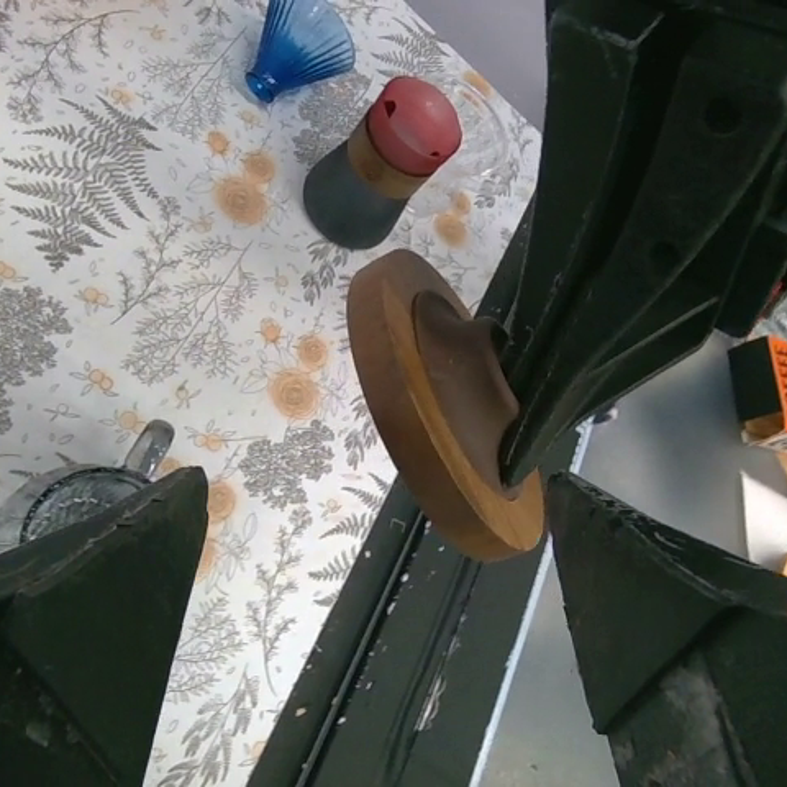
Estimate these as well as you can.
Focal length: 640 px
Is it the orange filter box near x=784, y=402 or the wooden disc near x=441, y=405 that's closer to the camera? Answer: The wooden disc.
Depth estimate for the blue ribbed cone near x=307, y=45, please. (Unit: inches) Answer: 22.3 in.
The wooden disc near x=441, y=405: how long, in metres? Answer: 0.091 m.
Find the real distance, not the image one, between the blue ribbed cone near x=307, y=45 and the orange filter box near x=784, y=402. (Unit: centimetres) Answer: 67.1 cm.
